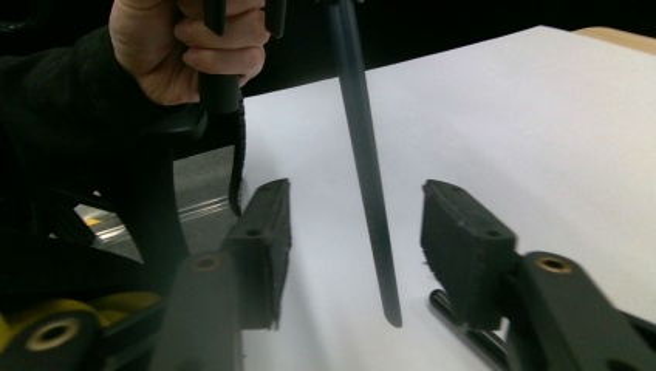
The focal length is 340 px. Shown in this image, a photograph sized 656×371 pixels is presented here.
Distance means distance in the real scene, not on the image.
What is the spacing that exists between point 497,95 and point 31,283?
0.478 metres

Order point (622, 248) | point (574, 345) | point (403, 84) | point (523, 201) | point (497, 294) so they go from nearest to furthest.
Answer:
point (574, 345) → point (497, 294) → point (622, 248) → point (523, 201) → point (403, 84)

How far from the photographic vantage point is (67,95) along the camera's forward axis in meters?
0.246

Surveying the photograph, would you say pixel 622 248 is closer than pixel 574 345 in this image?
No

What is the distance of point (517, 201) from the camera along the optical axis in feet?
0.851

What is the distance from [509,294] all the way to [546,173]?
0.839ft

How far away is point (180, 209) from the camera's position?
1.490 metres

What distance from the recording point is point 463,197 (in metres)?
0.088

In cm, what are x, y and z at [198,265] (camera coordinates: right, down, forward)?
(-2.6, 1.7, 6.8)

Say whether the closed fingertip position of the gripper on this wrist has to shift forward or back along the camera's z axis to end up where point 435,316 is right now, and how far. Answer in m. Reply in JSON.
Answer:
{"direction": "forward", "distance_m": 0.089}

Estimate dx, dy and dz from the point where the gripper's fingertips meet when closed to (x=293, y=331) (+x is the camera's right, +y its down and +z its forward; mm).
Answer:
(-30, 86, 98)

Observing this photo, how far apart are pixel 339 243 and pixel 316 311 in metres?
0.058

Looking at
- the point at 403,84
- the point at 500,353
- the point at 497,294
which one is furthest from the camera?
the point at 403,84

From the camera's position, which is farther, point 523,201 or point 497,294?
point 523,201

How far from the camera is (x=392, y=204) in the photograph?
283 mm

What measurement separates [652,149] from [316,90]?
1.241 feet

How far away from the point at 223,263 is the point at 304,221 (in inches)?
8.58

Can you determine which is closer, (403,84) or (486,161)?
(486,161)

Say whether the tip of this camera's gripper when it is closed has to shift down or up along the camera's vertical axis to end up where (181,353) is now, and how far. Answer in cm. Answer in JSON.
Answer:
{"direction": "down", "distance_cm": 1.8}

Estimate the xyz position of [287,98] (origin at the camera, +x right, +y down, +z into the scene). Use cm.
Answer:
(-6.0, -12.8, 49.9)

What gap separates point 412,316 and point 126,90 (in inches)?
9.52

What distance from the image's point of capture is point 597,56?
42.2cm

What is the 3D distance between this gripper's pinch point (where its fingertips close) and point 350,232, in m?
0.157

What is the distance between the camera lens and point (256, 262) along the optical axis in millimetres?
72

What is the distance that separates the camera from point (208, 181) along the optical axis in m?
1.626

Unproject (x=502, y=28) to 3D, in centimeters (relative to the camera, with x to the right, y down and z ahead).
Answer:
(45.6, -40.8, 87.2)

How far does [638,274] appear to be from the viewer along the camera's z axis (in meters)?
0.199
